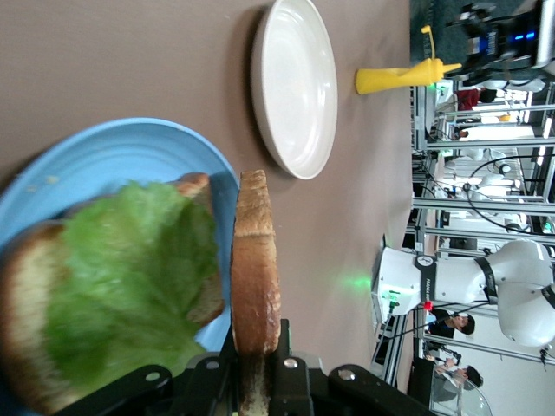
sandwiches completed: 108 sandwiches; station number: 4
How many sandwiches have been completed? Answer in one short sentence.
108 sandwiches have been completed.
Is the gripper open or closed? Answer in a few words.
Closed on a bread slice.
Tell me the distance between the camera and the plate near (x=113, y=155). In centimetres, please. Reply in plain English.
Roughly 20.2 cm.
which is nearer, the point at (x=181, y=294) or the gripped slice near (x=257, y=260)
Reply in plain English.
The closer one is the gripped slice near (x=257, y=260).
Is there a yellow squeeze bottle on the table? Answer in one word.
Yes
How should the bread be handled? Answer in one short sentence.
Hold it gently so it doesn't get crushed or torn.
Depth reading at the lettuce near (x=130, y=278), in centimetres? Reply in plain English.
The depth is 18.0 cm.
